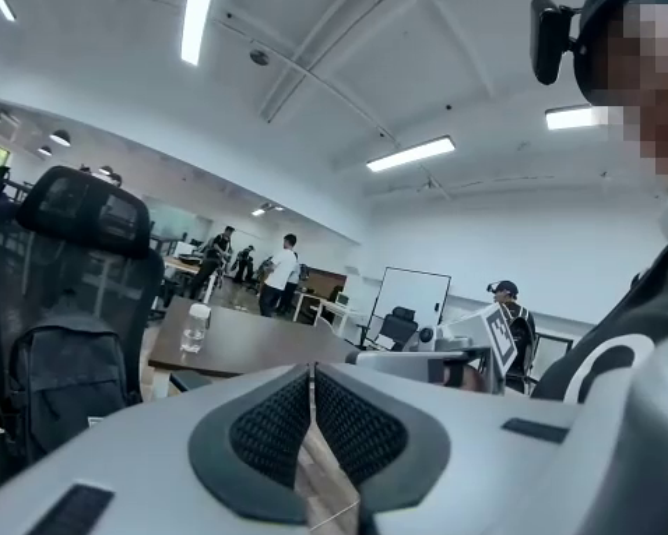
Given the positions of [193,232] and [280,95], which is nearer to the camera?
[280,95]

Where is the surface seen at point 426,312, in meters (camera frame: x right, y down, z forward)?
(1.377, 0.658, 3.015)

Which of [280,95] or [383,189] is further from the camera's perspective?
[383,189]

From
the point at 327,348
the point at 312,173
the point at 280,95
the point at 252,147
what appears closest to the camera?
the point at 327,348

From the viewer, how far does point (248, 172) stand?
2941mm

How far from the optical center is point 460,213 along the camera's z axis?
123.91 inches

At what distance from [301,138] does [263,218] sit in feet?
7.038

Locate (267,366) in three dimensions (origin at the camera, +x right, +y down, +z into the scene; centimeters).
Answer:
(-24.9, 38.7, 74.6)

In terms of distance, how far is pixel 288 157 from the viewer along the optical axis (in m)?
3.285

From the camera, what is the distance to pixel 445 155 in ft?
8.810

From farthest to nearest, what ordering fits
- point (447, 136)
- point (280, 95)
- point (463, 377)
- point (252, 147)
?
point (252, 147) > point (280, 95) > point (447, 136) > point (463, 377)

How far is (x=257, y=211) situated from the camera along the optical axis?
15.227 feet

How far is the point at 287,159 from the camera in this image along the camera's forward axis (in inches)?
129.09

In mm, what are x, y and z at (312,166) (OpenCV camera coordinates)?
(-364, -1825, 3569)

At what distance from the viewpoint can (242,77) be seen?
2.171m

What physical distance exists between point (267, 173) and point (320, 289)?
2814 mm

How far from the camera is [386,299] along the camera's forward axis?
362.7 cm

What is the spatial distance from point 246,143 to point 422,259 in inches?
134.56

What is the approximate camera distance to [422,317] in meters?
3.027

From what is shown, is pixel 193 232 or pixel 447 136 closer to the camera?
pixel 447 136

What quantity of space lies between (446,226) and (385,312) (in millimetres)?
1734

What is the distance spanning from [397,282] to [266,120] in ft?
11.531

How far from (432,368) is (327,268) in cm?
480.2
